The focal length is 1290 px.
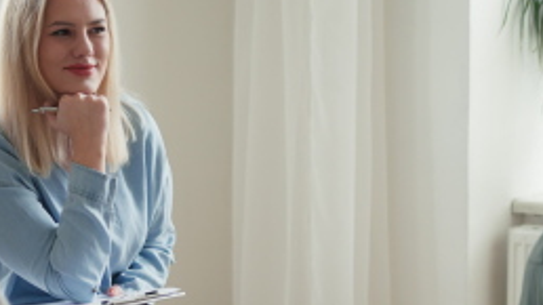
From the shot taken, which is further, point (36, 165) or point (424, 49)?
point (424, 49)

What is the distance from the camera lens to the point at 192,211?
141 inches

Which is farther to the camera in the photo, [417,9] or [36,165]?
[417,9]

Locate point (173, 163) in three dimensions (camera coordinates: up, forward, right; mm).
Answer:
(-29, 3550, -269)

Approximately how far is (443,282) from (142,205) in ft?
3.27

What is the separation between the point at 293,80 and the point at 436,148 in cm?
40

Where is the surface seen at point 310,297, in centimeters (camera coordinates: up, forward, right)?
(-37, 331, 10)

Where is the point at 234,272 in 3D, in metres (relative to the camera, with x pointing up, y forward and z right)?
(-0.33, 3.57, -0.10)

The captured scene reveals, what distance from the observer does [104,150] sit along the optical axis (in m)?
2.35

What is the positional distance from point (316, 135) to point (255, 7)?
0.38 m

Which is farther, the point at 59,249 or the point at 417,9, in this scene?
the point at 417,9

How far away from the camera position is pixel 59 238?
226cm

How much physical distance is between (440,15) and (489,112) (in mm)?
266

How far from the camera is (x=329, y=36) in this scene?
3261mm

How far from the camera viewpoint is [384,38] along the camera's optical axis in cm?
331

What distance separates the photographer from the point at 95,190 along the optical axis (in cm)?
228

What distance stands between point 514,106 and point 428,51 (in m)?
0.27

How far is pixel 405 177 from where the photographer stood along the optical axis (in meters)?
3.31

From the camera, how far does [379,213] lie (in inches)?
130

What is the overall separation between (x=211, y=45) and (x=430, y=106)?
2.27 feet

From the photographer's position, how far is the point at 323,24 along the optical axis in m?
3.26
